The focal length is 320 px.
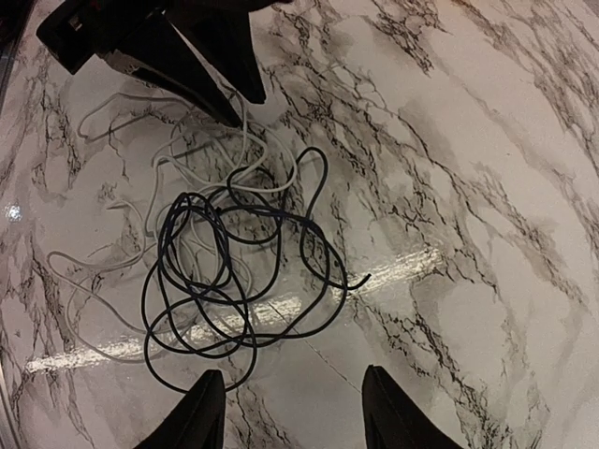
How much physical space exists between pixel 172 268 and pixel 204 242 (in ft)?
0.079

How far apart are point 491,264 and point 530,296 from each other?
0.117 ft

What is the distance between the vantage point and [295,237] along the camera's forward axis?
0.176 metres

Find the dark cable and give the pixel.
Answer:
(319,240)

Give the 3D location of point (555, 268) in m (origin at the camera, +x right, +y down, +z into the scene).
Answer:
(0.169, 0.030, 0.158)

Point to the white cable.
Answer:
(122, 95)

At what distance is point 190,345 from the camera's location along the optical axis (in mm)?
165

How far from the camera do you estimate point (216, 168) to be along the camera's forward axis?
19.0 centimetres

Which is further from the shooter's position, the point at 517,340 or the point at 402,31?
the point at 402,31

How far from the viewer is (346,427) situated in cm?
14.8

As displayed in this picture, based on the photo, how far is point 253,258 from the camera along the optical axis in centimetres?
17.5

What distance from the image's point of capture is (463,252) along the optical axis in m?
0.167

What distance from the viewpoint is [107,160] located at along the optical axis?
7.86 inches

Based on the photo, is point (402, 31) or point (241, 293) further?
point (402, 31)

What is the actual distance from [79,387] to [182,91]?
0.643ft

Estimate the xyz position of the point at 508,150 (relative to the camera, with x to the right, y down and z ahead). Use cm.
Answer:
(14.5, -4.8, 18.0)

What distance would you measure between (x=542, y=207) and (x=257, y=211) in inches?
7.25

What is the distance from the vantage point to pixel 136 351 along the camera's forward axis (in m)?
0.166
